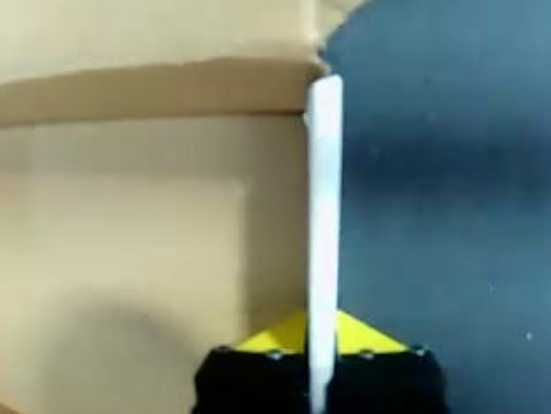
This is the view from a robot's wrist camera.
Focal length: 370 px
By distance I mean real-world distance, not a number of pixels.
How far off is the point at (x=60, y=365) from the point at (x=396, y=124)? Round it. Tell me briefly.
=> Straight line: 16 cm.
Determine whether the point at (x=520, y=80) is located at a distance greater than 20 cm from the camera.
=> No
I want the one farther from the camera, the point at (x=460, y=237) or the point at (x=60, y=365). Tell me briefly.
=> The point at (x=60, y=365) lies farther out.
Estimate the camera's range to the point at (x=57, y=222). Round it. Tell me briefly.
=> The camera is 12 cm from the point at (x=57, y=222).
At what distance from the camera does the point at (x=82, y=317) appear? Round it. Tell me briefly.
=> 12 cm from the camera.
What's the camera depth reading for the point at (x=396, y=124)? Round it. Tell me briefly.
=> 10 cm, roughly.
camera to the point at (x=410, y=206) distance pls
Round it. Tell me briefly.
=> I'd estimate 10 cm.
